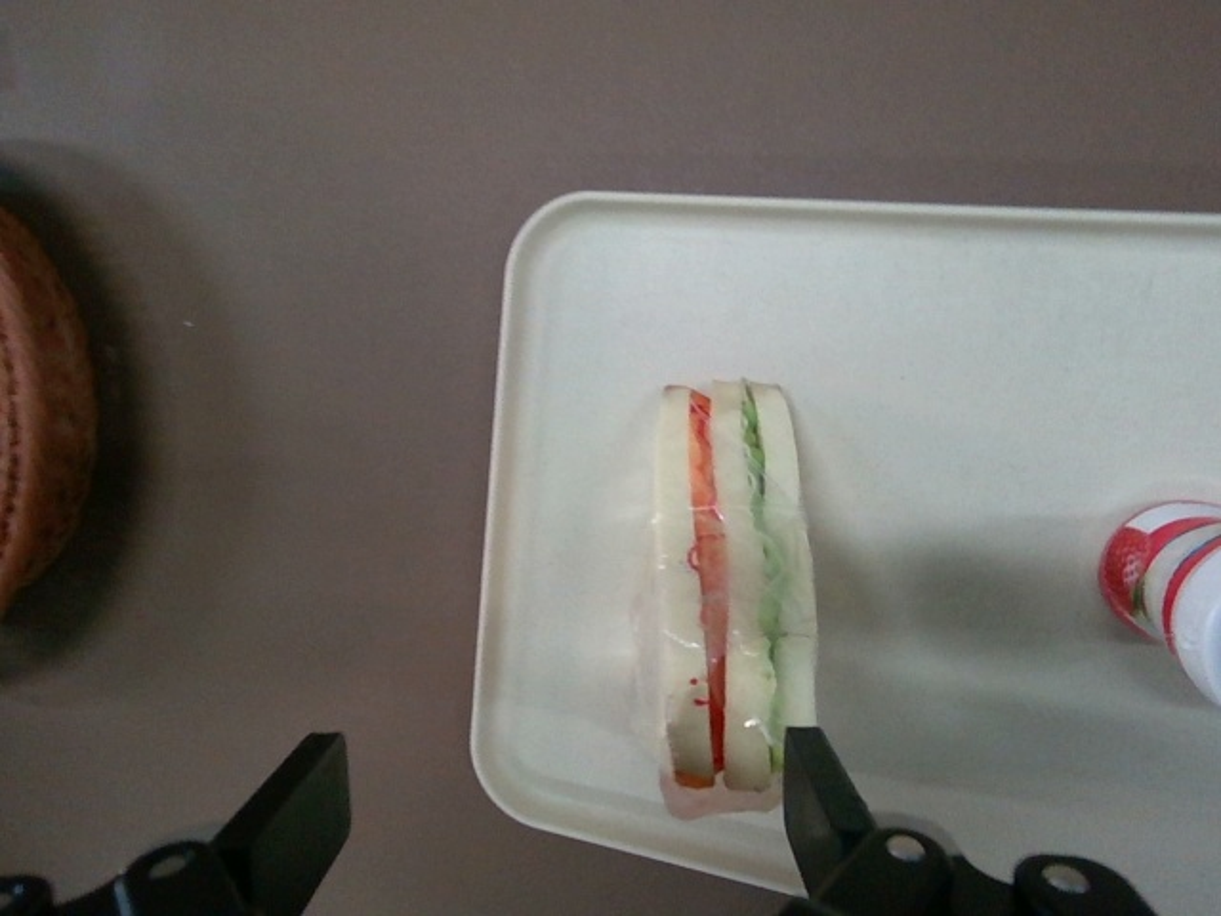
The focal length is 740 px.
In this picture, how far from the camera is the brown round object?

about 0.322 m

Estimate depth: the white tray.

about 0.264 m

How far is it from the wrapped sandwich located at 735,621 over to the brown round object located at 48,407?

about 0.313 m

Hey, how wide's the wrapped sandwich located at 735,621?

about 0.046 m

